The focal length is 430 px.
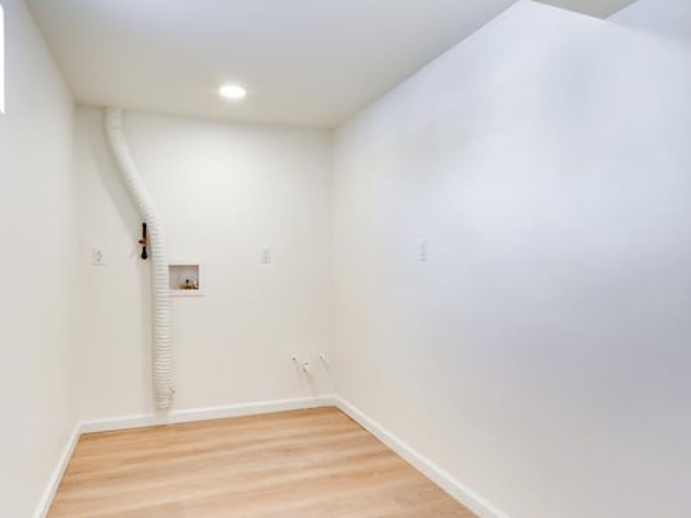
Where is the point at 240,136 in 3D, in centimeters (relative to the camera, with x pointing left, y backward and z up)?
(86, -346, 100)

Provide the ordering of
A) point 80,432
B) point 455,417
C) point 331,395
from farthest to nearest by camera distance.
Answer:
point 331,395 > point 80,432 > point 455,417

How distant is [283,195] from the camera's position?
3.61 meters

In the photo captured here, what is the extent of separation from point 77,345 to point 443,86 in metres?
2.94

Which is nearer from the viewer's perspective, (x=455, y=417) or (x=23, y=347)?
(x=23, y=347)

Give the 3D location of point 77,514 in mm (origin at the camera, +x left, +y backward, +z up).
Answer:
(1334, -2060, -1268)

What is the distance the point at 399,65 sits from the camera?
2.53 m

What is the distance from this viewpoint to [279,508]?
7.14 feet

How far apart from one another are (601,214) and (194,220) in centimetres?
272

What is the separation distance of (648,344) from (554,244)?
0.48 m

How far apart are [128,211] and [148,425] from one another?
1.63m

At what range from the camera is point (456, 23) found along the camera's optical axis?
2.10 m

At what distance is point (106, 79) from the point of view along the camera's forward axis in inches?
101

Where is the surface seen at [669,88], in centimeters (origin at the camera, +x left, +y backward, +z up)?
(-101, -142, 54)

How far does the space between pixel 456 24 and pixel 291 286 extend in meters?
2.28

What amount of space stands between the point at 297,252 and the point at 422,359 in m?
1.53

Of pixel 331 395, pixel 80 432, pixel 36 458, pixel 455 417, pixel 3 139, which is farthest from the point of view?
pixel 331 395

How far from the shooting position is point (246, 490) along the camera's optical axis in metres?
2.34

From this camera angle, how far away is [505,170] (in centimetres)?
203

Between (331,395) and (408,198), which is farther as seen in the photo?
(331,395)

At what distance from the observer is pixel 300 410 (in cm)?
362

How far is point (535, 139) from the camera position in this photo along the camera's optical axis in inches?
74.0

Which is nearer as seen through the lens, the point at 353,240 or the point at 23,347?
the point at 23,347
